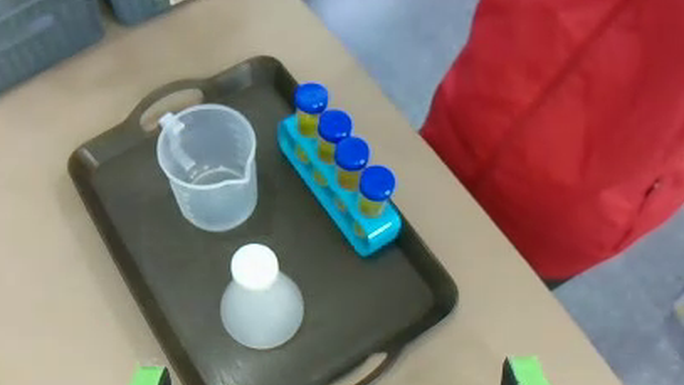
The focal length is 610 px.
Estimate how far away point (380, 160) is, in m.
0.710
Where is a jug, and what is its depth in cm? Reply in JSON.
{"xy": [207, 167], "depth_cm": 67.5}
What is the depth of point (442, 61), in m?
1.967
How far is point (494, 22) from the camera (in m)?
0.622
